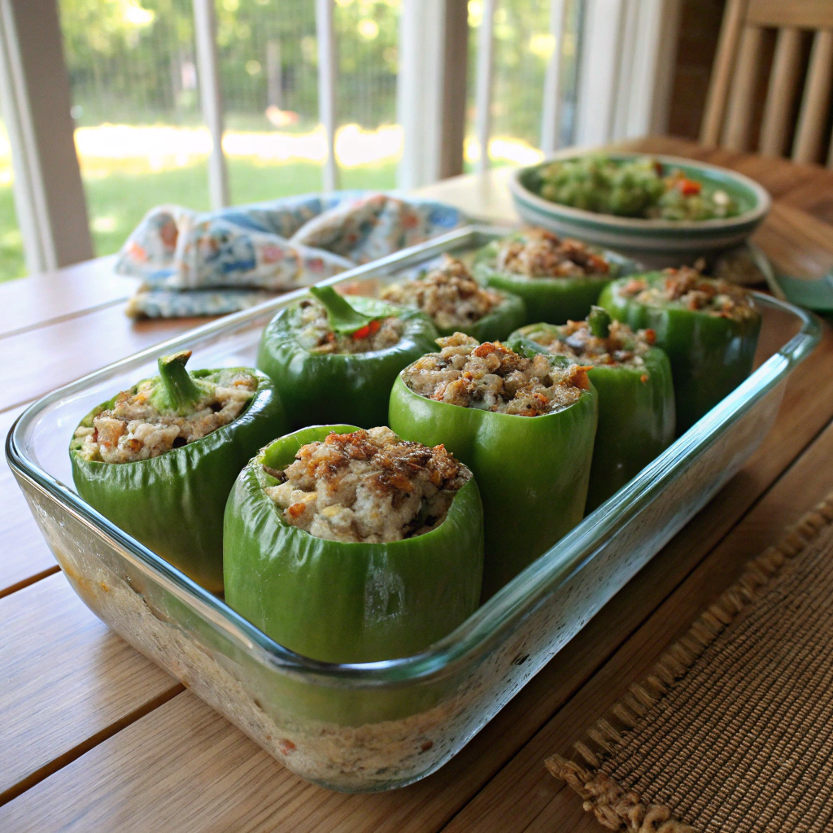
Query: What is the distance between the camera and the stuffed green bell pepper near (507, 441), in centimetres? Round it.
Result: The depth is 51 cm.
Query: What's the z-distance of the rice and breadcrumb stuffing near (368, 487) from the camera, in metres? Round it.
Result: 0.47 m or so.
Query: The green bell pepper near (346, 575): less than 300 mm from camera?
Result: No.
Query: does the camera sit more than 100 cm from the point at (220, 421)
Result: No.
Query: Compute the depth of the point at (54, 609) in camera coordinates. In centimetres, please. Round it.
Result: The depth is 53 cm.
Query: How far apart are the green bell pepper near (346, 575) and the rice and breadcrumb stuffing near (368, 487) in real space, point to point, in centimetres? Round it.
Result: That's roughly 3 cm.
